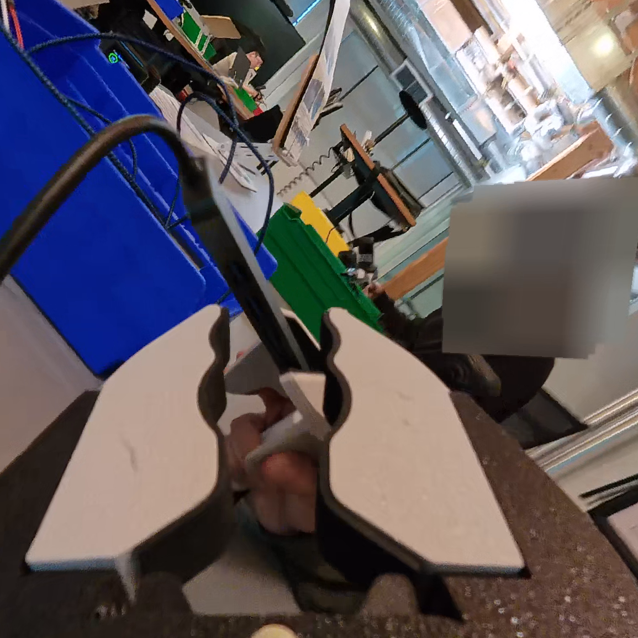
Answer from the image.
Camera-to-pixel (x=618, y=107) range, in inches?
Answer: ~131.9 inches
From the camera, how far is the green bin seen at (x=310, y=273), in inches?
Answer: ~29.8 inches
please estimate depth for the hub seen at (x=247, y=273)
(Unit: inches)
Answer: ~6.1 inches
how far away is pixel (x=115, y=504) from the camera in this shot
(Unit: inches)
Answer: ~2.5 inches
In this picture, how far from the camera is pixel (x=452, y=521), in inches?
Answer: ~2.7 inches
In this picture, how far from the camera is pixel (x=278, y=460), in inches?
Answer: ~8.5 inches
